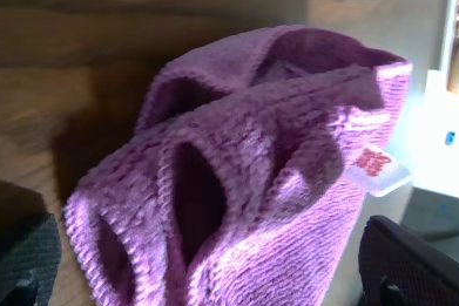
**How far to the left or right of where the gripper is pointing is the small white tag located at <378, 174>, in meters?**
0.052 meters right, approximately.

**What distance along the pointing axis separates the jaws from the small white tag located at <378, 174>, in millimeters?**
20 millimeters forward.

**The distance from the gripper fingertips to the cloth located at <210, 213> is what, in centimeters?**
Roughly 0.5 centimeters.

